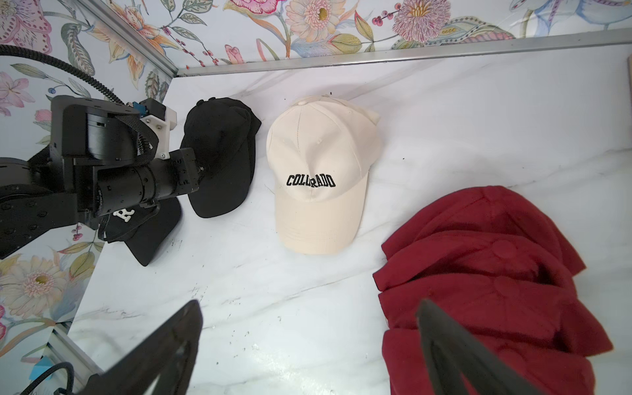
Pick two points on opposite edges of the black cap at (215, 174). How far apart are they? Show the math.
Physical size ≈ 24.7 cm
Opposite edges: (209, 217), (226, 98)
Size in pixels = √((226 − 209)² + (217 − 98)²) = 120 px
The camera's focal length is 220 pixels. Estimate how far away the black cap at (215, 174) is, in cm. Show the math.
Distance = focal length × physical size ÷ size in pixels = 220 × 24.7 ÷ 120 = 45.3 cm
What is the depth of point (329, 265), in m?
0.36
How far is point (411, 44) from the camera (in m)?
0.44
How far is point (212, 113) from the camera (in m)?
0.47
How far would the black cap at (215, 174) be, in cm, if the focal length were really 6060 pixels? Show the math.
Distance = focal length × physical size ÷ size in pixels = 6060 × 24.7 ÷ 120 = 1247.3 cm
